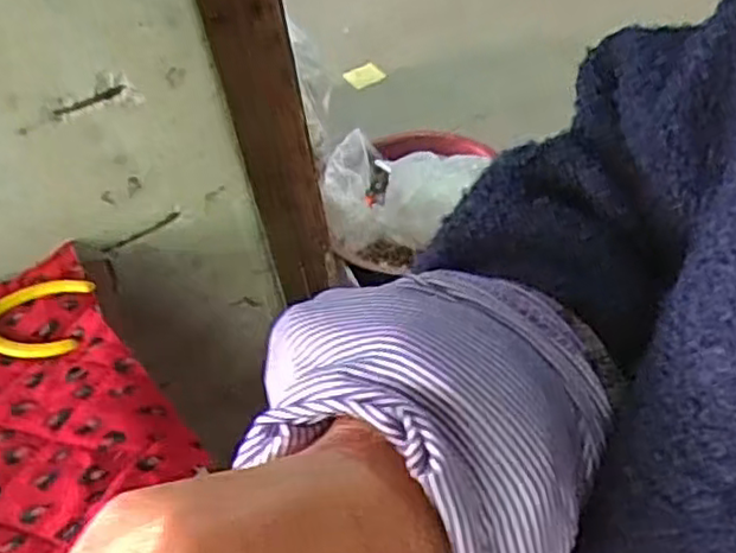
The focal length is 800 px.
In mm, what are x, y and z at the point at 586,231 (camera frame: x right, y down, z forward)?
(83, -17, 306)

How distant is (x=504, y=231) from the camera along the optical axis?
316 mm

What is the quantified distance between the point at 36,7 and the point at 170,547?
33.5cm

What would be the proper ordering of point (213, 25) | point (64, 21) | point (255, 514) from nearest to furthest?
point (255, 514)
point (64, 21)
point (213, 25)

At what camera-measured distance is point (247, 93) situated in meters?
1.067

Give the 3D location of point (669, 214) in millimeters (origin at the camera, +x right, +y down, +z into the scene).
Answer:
(111, -23, 299)

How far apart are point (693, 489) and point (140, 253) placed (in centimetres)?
39.1

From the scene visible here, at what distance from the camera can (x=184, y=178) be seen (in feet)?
1.646

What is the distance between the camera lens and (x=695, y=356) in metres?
0.225

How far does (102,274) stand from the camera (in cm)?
53.0

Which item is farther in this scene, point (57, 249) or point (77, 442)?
point (57, 249)

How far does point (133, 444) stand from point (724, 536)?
10.61 inches

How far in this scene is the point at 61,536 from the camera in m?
0.361

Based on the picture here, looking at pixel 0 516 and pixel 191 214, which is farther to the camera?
pixel 191 214

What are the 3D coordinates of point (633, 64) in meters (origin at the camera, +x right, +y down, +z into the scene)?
(0.113, -0.091, 0.345)

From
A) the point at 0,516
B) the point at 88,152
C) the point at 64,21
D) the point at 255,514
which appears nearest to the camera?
the point at 255,514

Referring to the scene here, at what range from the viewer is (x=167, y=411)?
1.345 ft

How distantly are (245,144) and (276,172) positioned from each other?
0.084m

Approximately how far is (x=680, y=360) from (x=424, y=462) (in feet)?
0.269

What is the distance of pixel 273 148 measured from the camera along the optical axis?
117.5 cm

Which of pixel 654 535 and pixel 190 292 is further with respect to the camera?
pixel 190 292

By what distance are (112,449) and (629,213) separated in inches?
10.37

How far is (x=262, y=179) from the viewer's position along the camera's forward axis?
1208mm
